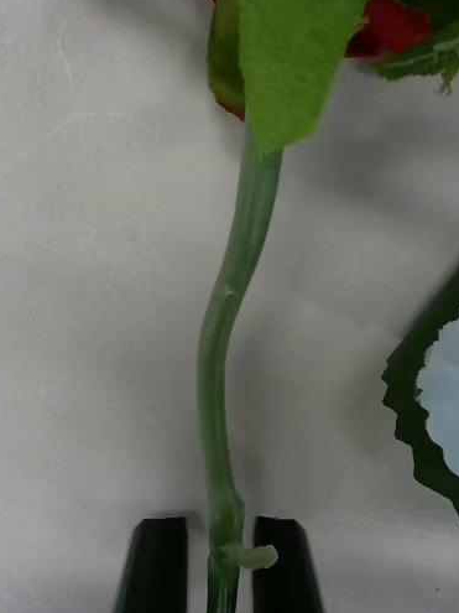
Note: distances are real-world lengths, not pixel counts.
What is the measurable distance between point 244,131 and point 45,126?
3.6cm

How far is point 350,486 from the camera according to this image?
111 mm

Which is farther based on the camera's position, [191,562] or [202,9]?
[191,562]

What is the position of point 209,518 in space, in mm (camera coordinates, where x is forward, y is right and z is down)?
(108, -4, 46)

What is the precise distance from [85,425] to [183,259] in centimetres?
4.0

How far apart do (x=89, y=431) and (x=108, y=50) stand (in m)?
0.073

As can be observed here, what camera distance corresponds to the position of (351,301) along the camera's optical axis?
100 millimetres

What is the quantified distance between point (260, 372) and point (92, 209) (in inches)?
1.82

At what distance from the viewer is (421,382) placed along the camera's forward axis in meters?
0.106

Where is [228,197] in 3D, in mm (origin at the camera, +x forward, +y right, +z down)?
(91, 0, -21)

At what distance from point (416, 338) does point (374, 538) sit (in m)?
0.050

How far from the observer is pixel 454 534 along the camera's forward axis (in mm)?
119

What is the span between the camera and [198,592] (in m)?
0.110

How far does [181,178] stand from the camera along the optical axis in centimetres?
8.9

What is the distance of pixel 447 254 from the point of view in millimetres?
100

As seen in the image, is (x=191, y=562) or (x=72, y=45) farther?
(x=191, y=562)

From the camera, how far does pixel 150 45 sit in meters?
0.083

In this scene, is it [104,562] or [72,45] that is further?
[104,562]

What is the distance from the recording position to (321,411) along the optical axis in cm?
10.5

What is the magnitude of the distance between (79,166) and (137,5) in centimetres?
2.9

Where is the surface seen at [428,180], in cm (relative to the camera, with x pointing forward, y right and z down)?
(9.5, 3.9, -2.5)
